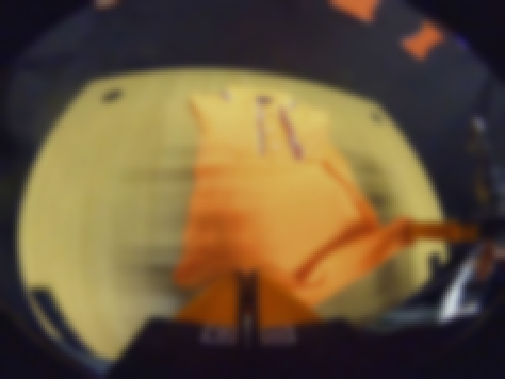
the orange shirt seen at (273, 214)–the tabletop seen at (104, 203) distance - 263 mm
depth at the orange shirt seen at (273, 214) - 280 mm
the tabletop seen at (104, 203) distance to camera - 230 mm
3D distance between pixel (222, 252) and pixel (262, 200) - 106 mm
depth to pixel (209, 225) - 251 mm
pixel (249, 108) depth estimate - 398 mm
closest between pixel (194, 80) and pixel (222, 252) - Pixel (222, 252)
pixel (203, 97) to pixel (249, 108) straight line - 114 mm
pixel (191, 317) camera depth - 77 mm
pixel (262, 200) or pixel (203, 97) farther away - Pixel (203, 97)
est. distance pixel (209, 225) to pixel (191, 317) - 178 mm
